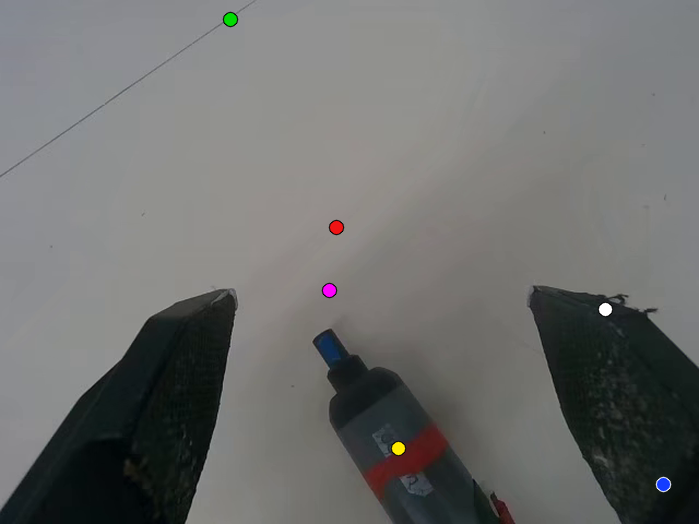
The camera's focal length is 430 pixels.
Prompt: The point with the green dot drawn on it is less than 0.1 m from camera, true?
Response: No.

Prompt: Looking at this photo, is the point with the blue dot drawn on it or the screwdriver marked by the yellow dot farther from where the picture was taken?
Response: That would be the screwdriver marked by the yellow dot.

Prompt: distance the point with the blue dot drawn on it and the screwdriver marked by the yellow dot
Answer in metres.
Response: Straight line: 0.095 m.

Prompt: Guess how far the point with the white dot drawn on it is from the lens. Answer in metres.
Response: Estimated at 0.076 m.

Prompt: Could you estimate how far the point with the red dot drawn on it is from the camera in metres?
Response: 0.203 m.

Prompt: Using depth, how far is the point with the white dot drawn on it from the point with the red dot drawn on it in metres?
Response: Somewhere around 0.139 m.

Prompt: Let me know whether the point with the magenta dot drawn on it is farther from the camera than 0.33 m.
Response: No.

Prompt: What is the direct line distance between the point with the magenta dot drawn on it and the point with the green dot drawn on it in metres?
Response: 0.189 m

